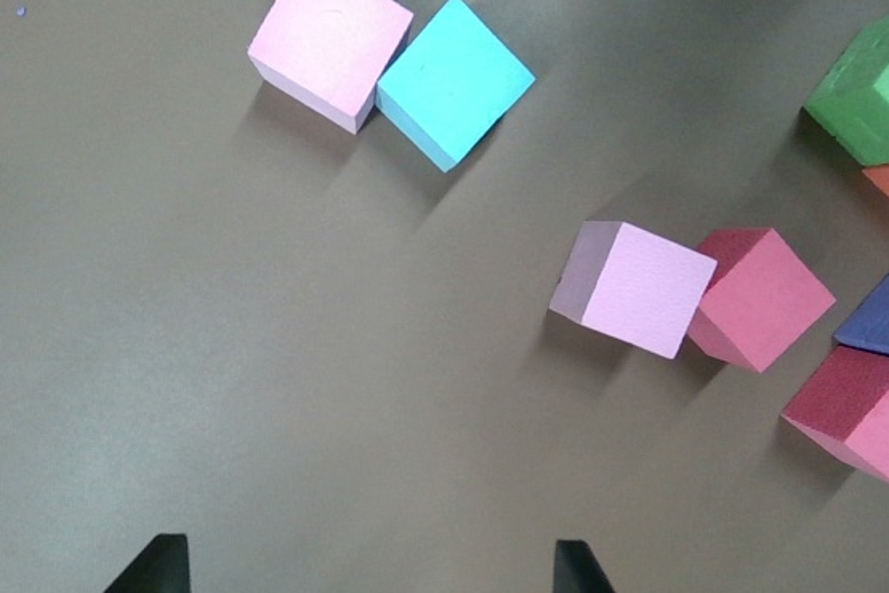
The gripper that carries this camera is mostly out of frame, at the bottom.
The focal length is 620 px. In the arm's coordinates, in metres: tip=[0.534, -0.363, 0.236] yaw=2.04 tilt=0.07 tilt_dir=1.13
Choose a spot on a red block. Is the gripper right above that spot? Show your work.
Red block: at (764, 297)
Going straight down, the gripper lands at: (380, 380)
Offset right in the picture ≈ 0.217 m
Offset up in the picture ≈ 0.055 m
Picture right, in the arm's axes = (cos(yaw), sin(yaw)) = (cos(2.04), sin(2.04)) = (-0.452, 0.892)
Picture up, in the arm's axes = (-sin(yaw), cos(yaw)) = (-0.892, -0.452)
Move = offset right · picture right + offset up · picture up = 0.217 · (-0.452, 0.892) + 0.055 · (-0.892, -0.452) = (-0.147, 0.169) m
New position = tip + move = (0.534, -0.363) + (-0.147, 0.169) = (0.387, -0.194) m
Length of the move = √((-0.147)² + 0.169²) = 0.224 m
Lined up (within 0.02 m)? 0.224 ≥ 0.02, so no
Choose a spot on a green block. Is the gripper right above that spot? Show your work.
Green block: at (864, 101)
Going straight down, the gripper lands at: (380, 380)
Offset right in the picture ≈ 0.275 m
Offset up in the picture ≈ 0.163 m
Picture right, in the arm's axes = (cos(yaw), sin(yaw)) = (cos(2.04), sin(2.04)) = (-0.452, 0.892)
Picture up, in the arm's axes = (-sin(yaw), cos(yaw)) = (-0.892, -0.452)
Move = offset right · picture right + offset up · picture up = 0.275 · (-0.452, 0.892) + 0.163 · (-0.892, -0.452) = (-0.270, 0.172) m
New position = tip + move = (0.534, -0.363) + (-0.270, 0.172) = (0.264, -0.191) m
Length of the move = √((-0.270)² + 0.172²) = 0.320 m
Lined up (within 0.02 m)? 0.320 ≥ 0.02, so no
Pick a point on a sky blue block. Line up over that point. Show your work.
Sky blue block: at (458, 77)
Going straight down, the gripper lands at: (380, 380)
Offset right in the picture ≈ 0.045 m
Offset up in the picture ≈ 0.171 m
Picture right, in the arm's axes = (cos(yaw), sin(yaw)) = (cos(2.04), sin(2.04)) = (-0.452, 0.892)
Picture up, in the arm's axes = (-sin(yaw), cos(yaw)) = (-0.892, -0.452)
Move = offset right · picture right + offset up · picture up = 0.045 · (-0.452, 0.892) + 0.171 · (-0.892, -0.452) = (-0.173, -0.037) m
New position = tip + move = (0.534, -0.363) + (-0.173, -0.037) = (0.361, -0.400) m
Length of the move = √((-0.173)² + (-0.037)²) = 0.177 m
Already lined up (within 0.02 m)? 0.177 ≥ 0.02, so no
